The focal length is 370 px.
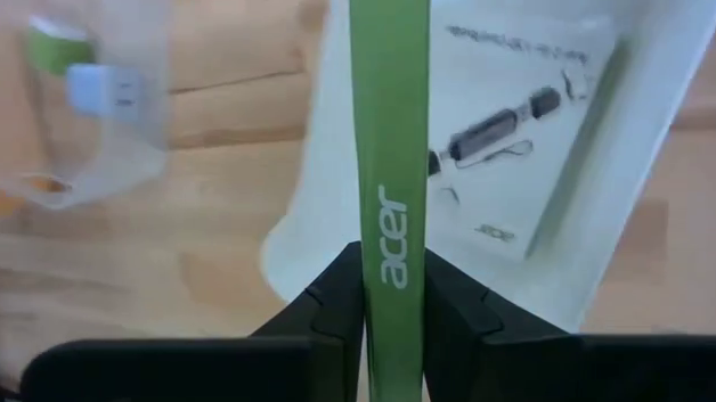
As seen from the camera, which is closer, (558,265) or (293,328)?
(293,328)

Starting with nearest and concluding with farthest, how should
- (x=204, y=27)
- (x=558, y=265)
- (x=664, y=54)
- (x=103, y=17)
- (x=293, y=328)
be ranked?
(x=293, y=328), (x=664, y=54), (x=558, y=265), (x=204, y=27), (x=103, y=17)

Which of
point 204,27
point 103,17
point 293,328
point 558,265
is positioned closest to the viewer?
point 293,328

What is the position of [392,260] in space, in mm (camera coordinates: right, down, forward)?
(7, 12, 74)

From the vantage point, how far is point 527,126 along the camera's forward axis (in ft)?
0.646

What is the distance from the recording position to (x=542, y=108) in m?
0.192

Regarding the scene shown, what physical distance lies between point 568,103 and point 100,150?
1.243 ft

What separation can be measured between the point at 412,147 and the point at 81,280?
1.543ft

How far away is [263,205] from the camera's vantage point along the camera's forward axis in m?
0.279

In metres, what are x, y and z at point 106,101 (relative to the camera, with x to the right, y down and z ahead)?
(-0.191, -0.076, 0.281)

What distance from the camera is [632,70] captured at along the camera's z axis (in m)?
0.174

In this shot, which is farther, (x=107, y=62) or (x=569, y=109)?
(x=107, y=62)

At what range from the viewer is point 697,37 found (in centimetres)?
16.2

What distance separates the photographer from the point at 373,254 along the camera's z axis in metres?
0.074

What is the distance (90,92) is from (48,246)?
238 mm

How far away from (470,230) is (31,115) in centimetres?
41.8

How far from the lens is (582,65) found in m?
0.181

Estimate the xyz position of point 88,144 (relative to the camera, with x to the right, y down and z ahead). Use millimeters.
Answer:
(-255, -54, 348)

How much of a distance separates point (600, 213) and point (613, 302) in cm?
5.0

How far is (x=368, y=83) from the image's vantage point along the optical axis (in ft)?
0.213

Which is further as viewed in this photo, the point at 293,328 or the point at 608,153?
the point at 608,153

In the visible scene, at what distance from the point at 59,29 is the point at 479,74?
0.366 metres

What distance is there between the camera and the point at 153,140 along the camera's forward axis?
0.313 meters
